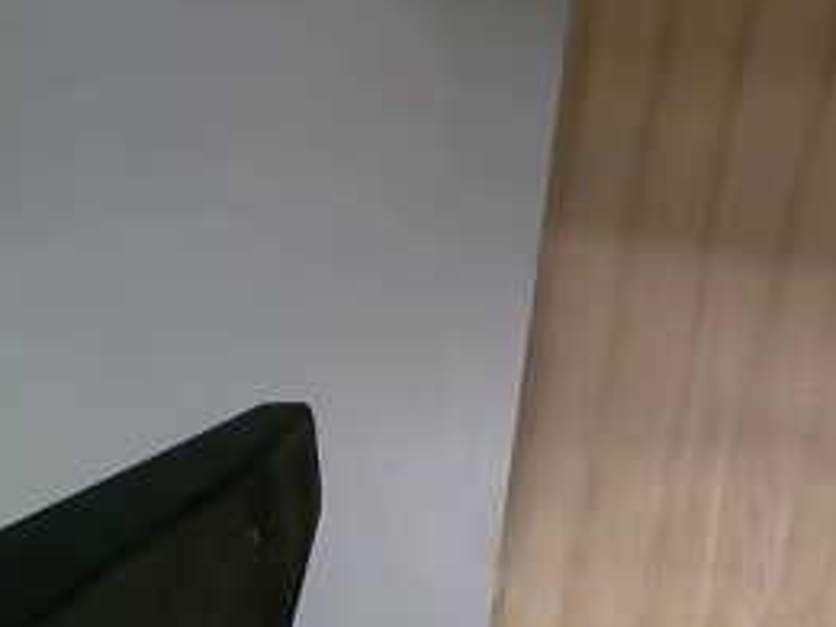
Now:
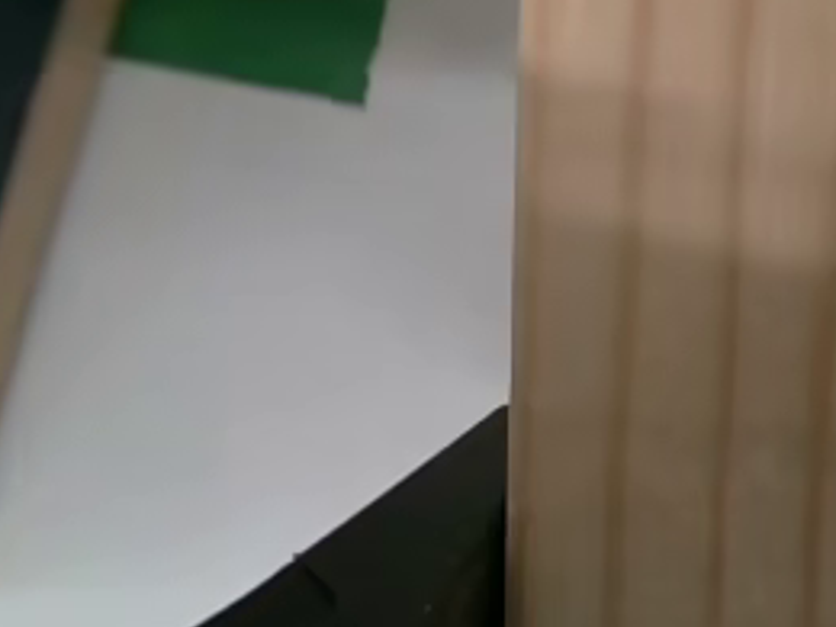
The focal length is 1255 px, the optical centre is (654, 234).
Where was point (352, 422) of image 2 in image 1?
[142, 92]
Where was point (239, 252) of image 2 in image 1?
out of view
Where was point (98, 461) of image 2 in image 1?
out of view
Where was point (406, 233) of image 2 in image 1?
out of view
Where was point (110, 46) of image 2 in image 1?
out of view
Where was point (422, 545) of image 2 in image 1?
on the gripper
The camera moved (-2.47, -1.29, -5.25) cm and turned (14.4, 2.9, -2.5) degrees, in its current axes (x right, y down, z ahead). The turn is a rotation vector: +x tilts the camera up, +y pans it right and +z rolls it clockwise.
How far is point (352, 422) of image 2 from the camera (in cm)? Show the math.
In image 1: (142, 92)
Lens distortion: small
With the camera's turn undone = (142, 92) rotated by (-14.4, -2.9, 2.5) degrees = (65, 385)
Shift in x = 65 − 352 = -287 px
Pixels from centre = 65 − 654 = -589 px
Depth = (focal length × move right − pixels from centre × move ahead) ÷ shift = (1255 × (-2.47) − (-589) × (-5.25)) ÷ (-287) = (-3099.85 − 3092.25) ÷ (-287) = -6192.1 ÷ (-287) = 21.6 cm
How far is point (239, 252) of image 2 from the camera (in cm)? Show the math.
In image 1: out of view, so can't triangulate
Estimated depth ≈ 21.7 cm
